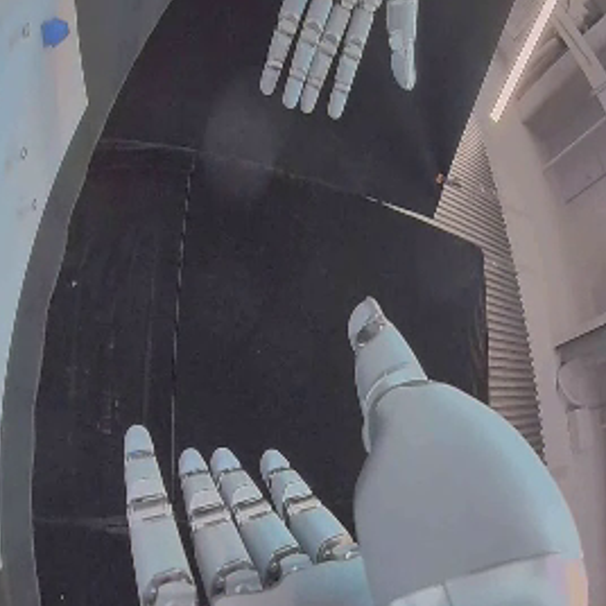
Please determine how far apart the surface at x=224, y=362 and the surface at x=550, y=111 are.
Close to 319 centimetres.
Estimate the distance between the camera and the surface at x=177, y=412.
The camera is 75 centimetres from the surface at x=177, y=412.
If I'm looking through this camera, how far away is the surface at x=521, y=105?
Roughly 222 centimetres.
Quick sanity check: the surface at x=550, y=111 more than 500 centimetres out from the camera?
no
Camera distance of the surface at x=213, y=378?
About 79 centimetres from the camera.
